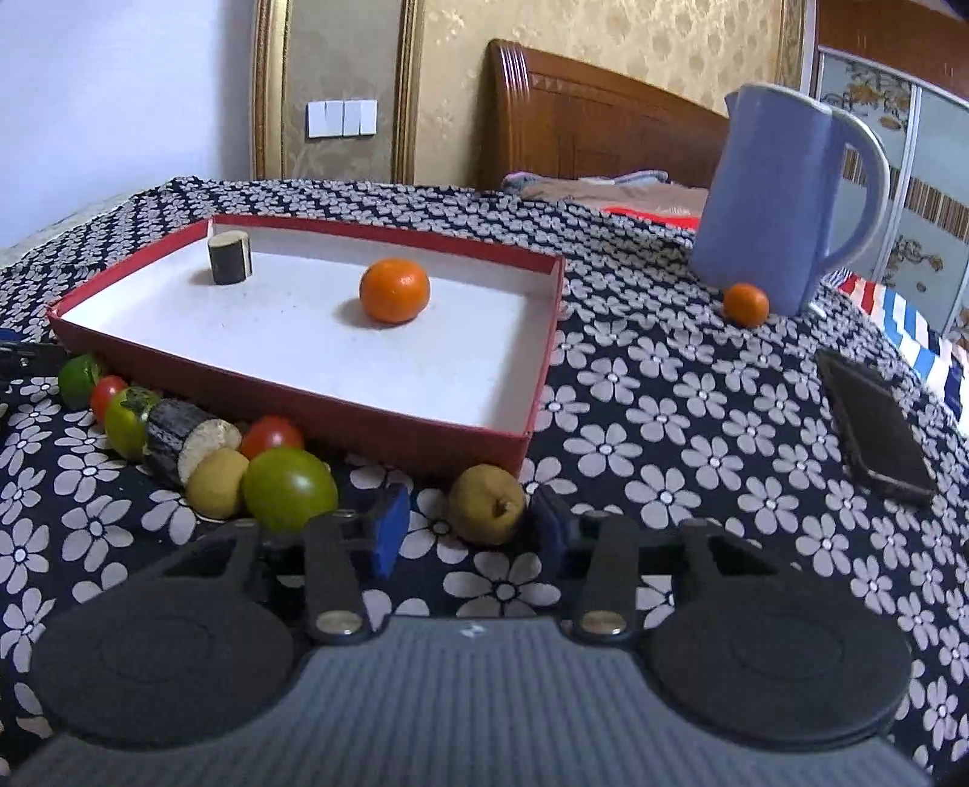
Query: Say the depth of the brownish-yellow pear located at (486,506). A rough figure will do.
Result: 146 millimeters
Query: How far should the jaws open to grab the brownish-yellow pear located at (486,506)? A rough figure will do.
Result: 26 millimeters
